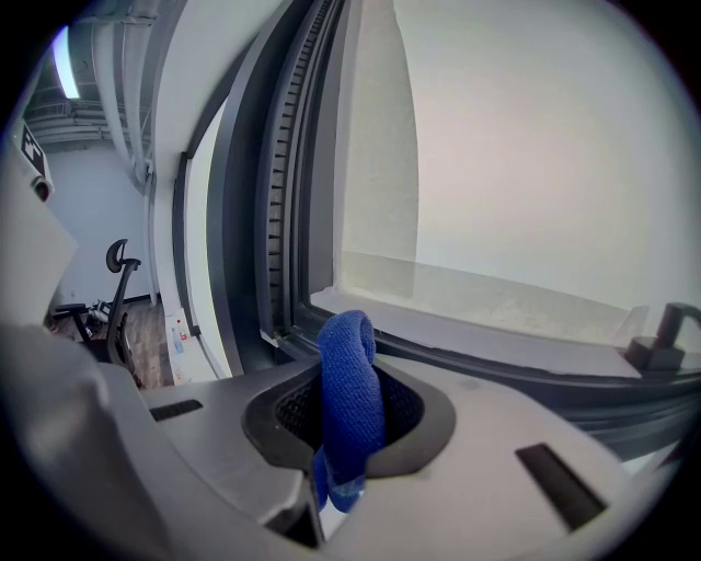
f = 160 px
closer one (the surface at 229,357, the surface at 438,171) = surface at 438,171
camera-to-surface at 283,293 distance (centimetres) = 15
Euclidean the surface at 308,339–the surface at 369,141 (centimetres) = 21
